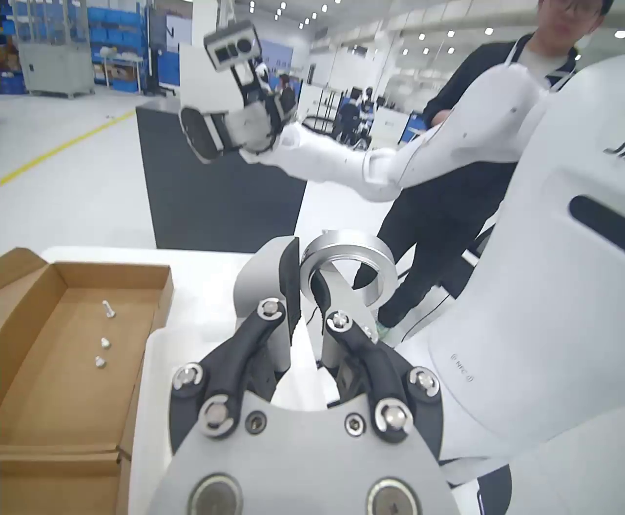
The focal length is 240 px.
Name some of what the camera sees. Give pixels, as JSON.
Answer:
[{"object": "metal ring", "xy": [352, 246]}]

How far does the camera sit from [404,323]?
62.11 inches

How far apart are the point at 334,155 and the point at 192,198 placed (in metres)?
0.85

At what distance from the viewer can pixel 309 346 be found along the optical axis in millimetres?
480

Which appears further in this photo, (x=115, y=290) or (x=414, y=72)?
(x=414, y=72)

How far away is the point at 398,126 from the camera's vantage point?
587.1cm

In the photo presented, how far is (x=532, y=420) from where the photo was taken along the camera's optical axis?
247 millimetres

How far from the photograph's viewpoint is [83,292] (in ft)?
1.47

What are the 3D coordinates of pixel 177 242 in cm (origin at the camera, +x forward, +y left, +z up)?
(122.2, 67.4, 9.9)

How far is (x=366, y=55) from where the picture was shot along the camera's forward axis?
564.9 cm

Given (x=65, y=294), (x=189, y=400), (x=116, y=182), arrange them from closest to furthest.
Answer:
1. (x=189, y=400)
2. (x=65, y=294)
3. (x=116, y=182)

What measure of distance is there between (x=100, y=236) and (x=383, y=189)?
1.90 m

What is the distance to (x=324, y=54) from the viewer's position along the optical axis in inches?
230.63

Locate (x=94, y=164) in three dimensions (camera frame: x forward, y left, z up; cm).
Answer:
(225.1, 213.9, 98.4)

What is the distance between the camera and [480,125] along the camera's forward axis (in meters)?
0.33

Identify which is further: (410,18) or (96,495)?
(410,18)

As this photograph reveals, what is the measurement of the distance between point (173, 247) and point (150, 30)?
20.822 feet

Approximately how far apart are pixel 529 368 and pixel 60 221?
2.41 m
